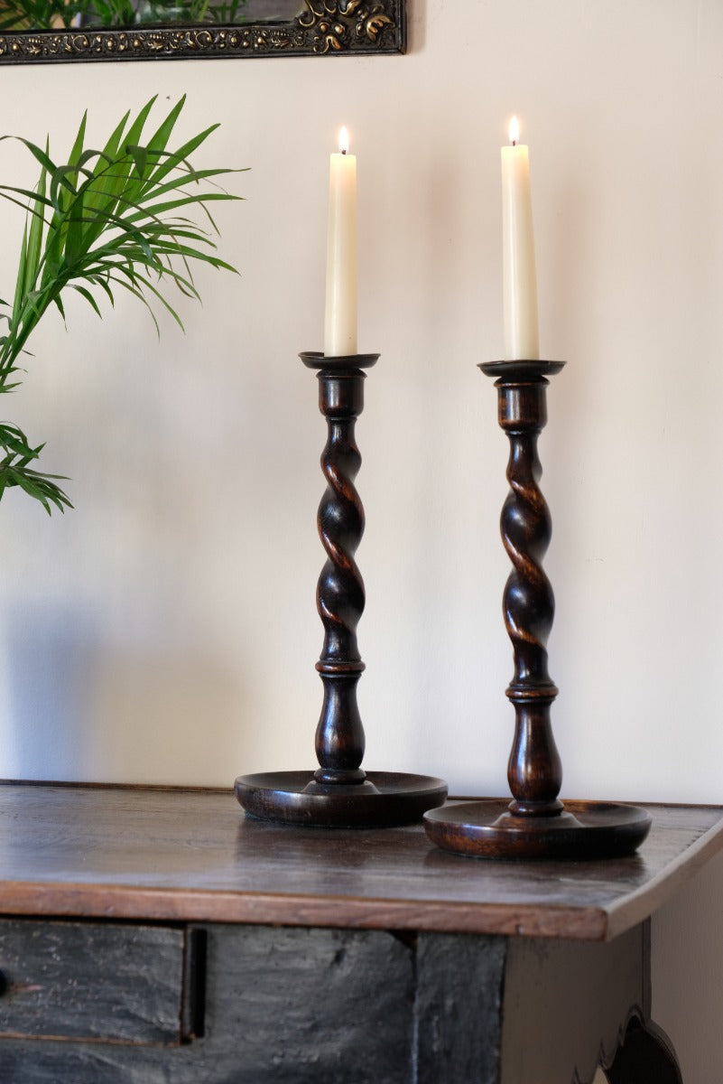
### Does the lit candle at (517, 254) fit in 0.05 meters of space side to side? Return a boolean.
true

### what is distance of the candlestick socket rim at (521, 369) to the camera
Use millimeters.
1168 millimeters

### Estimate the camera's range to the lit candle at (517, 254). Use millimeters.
1187 millimeters

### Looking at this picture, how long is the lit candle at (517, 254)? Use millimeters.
155 millimeters

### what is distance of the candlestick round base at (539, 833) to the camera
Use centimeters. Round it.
112 centimeters

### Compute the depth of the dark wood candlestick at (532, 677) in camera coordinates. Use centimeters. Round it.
117 centimeters

